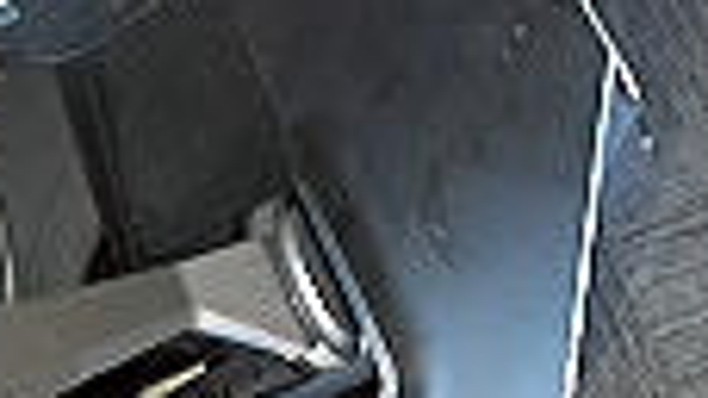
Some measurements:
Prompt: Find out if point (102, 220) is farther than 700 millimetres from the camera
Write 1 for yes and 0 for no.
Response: 0

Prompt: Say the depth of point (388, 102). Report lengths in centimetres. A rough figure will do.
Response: Roughly 42 centimetres

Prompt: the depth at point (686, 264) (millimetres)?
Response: Roughly 617 millimetres

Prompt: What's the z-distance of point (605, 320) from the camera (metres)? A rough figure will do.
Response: Roughly 0.63 metres

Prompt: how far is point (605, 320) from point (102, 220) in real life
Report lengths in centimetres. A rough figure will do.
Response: Roughly 55 centimetres

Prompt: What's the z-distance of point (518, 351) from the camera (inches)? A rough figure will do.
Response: Roughly 15 inches

